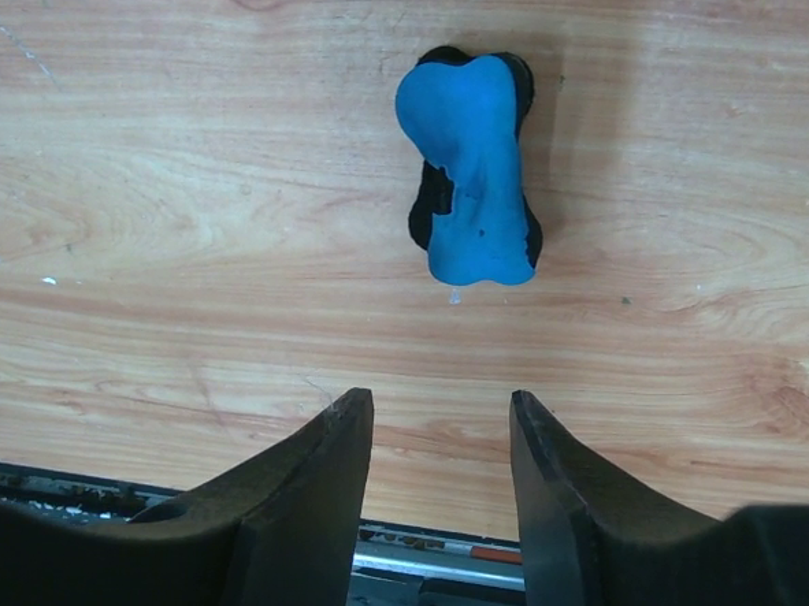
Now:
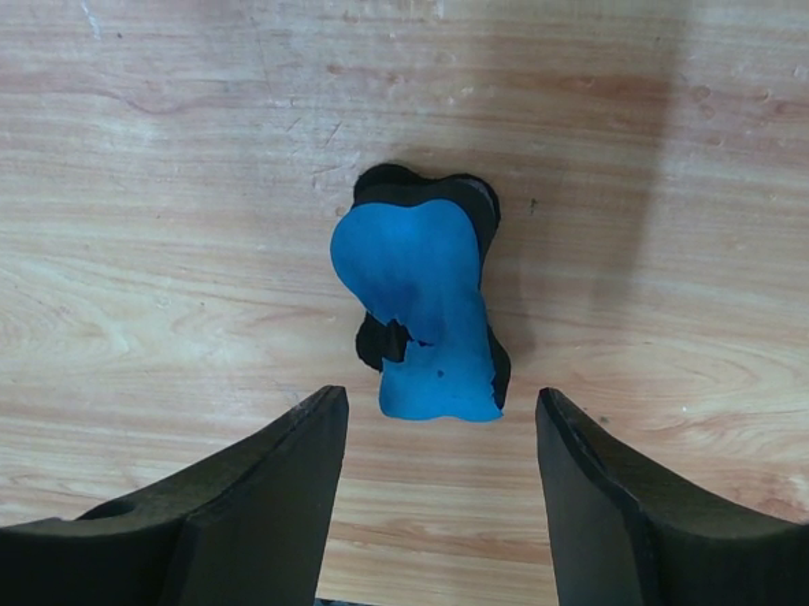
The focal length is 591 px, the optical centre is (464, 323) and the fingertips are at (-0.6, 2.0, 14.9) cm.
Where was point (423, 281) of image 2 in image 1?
[469, 134]
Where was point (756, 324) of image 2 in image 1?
[758, 193]
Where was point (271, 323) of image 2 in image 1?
[336, 208]
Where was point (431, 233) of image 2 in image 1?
[478, 88]
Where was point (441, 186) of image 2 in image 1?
[487, 54]
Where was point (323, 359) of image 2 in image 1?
[379, 243]
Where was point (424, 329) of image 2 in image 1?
[468, 184]
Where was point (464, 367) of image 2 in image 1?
[502, 223]
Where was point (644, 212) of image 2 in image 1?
[655, 84]
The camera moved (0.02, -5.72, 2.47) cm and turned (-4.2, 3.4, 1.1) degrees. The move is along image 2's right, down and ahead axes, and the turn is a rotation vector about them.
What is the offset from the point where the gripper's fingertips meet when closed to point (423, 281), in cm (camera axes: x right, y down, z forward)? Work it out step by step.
Match in image 1: (469, 134)
Lens distortion: small
Corrected for the turn = (469, 134) rotated by (4.2, -3.4, -1.1) degrees = (429, 85)
Disparity in y = 85 − 281 = -196 px
Pixels from centre = 85 − 323 = -238 px
Depth = (focal length × move down − pixels from centre × move ahead) / disparity = (591 × (-5.72) − (-238) × 2.47) / (-196) = (-3380.52 − (-587.86)) / (-196) = -2792.66 / (-196) = 14.2 cm
Right of the camera = (x − centre x) × depth / focal length = (423 − 464) × 14.2 / 591 = -1.0 cm
Down from the camera = (y − centre y) × depth / focal length = (281 − 323) × 14.2 / 591 = -1.0 cm
From the fingertips = (right, down, depth) − fingertips = (-1.0, -1.0, 14.2) − (-0.6, 2.0, 14.9) = (-0.4, -3.0, -0.7) cm
If I closed now, would that point be between the fingertips? no
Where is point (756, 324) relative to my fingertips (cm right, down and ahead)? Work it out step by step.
Match in image 1: (758, 193)
Lens distortion: small
Corrected for the turn = (758, 193) rotated by (4.2, -3.4, -1.1) degrees = (718, 146)
Disparity in y = 146 − 324 = -178 px
Pixels from centre = 146 − 323 = -177 px
Depth = (focal length × move down − pixels from centre × move ahead) / disparity = (591 × (-5.72) − (-177) × 2.47) / (-178) = (-3380.52 − (-437.19)) / (-178) = -2943.33 / (-178) = 16.5 cm
Right of the camera = (x − centre x) × depth / focal length = (756 − 464) × 16.5 / 591 = 8.2 cm
Down from the camera = (y − centre y) × depth / focal length = (324 − 323) × 16.5 / 591 = 0.0 cm
From the fingertips = (right, down, depth) − fingertips = (8.2, 0.0, 16.5) − (-0.6, 2.0, 14.9) = (8.8, -2.0, 1.6) cm
If I closed now, would that point be between the fingertips? no
